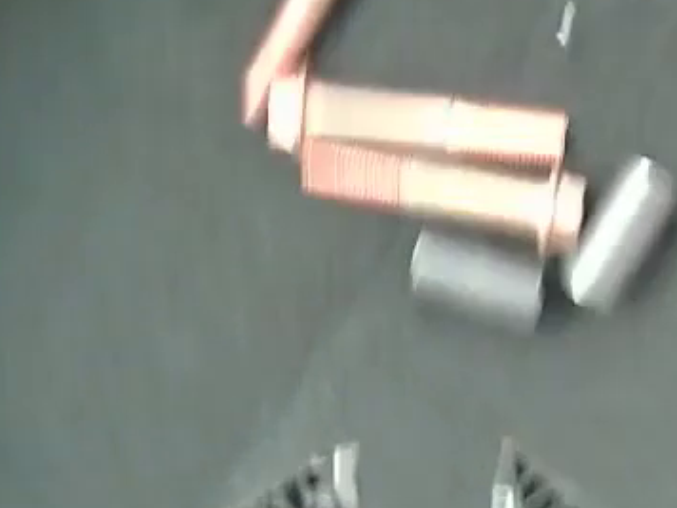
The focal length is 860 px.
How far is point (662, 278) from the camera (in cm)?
22.3
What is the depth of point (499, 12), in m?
0.206
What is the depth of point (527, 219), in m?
0.213
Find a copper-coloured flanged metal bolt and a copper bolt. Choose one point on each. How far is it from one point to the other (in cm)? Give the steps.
Copper-coloured flanged metal bolt: at (310, 109), depth ≈ 21.4 cm
Copper bolt: at (504, 204), depth ≈ 21.2 cm
Difference in the image plane ≈ 5.4 cm
Depth difference = 21.4 − 21.2 = 0.2 cm
Total distance = √(difference in the image plane² + depth difference²) = √(5.4² + 0.2²) = 5.4 cm
